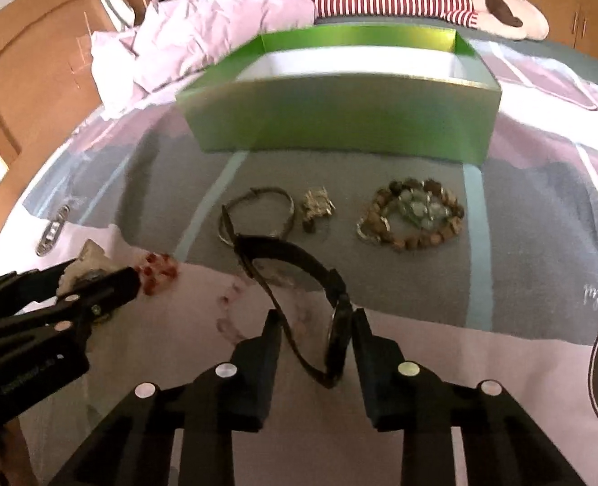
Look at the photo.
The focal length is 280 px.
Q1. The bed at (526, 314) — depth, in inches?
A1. 4.6

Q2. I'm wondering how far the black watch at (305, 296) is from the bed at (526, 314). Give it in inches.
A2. 5.3

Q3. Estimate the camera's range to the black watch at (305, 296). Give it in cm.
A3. 15.7

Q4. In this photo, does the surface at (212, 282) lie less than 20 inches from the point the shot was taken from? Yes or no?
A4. Yes

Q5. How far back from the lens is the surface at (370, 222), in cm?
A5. 17.2

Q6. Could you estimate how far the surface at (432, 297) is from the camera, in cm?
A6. 14.0

